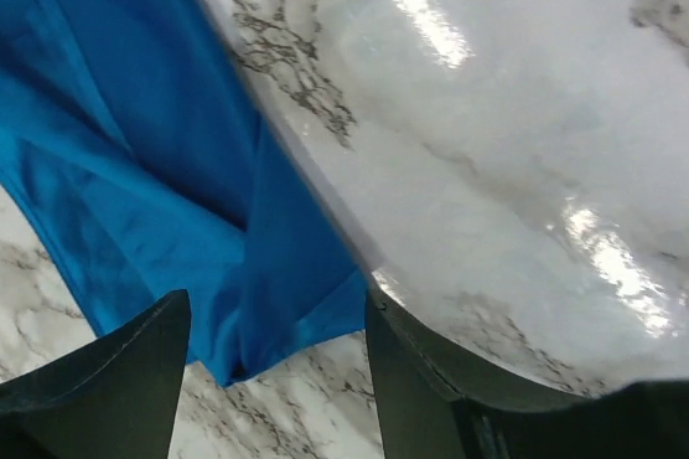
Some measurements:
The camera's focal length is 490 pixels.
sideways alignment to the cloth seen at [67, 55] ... left by 100 mm
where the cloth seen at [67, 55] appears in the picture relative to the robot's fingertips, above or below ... above
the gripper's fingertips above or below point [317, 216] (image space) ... below
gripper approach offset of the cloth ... 131 mm
